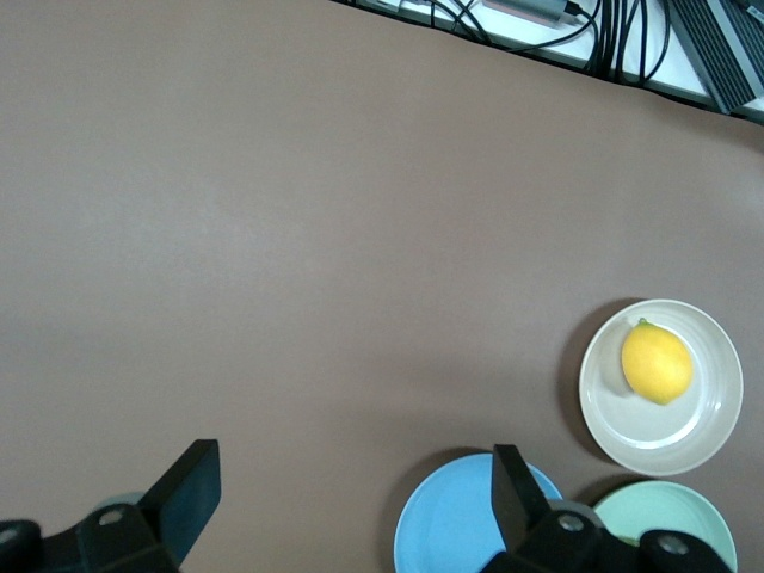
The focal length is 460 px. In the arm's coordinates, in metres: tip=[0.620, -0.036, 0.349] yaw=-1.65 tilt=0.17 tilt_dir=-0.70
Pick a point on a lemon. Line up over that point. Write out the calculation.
Lemon: pixel (657, 361)
Going straight down, the gripper lands at: (346, 364)
Gap right in the image ≈ 0.316 m
Gap up in the image ≈ 0.002 m
Image right, in the arm's axes = (cos(yaw), sin(yaw)) = (cos(-1.65), sin(-1.65)) = (-0.079, -0.997)
Image up, in the arm's axes = (-sin(yaw), cos(yaw)) = (0.997, -0.079)
Move = gap right * image right + gap up * image up = 0.316 * (-0.079, -0.997) + 0.002 * (0.997, -0.079) = (-0.023, -0.315) m
Target = tip + move = (0.620, -0.036) + (-0.023, -0.315) = (0.597, -0.351) m
Length of the move = sqrt((-0.023)^2 + (-0.315)^2) = 0.316 m
Lined up to begin with (within 0.02 m)? 0.316 >= 0.02, so no
